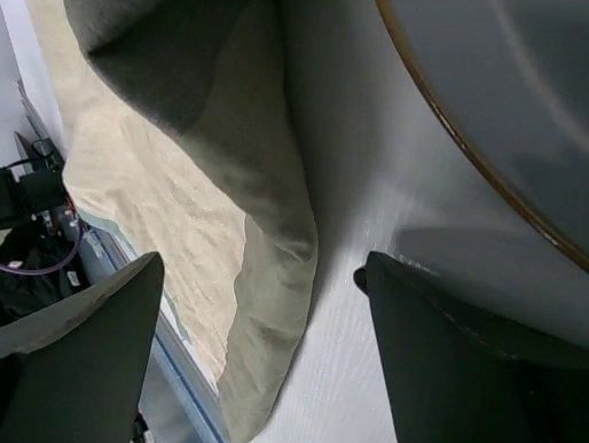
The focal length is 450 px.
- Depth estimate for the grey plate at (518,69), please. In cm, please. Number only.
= 8.6
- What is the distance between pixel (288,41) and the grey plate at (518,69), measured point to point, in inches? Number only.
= 3.4
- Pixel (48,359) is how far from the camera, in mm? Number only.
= 72
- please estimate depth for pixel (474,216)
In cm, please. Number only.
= 12.1
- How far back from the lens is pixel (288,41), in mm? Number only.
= 153
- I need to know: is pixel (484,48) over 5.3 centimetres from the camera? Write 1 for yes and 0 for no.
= 1
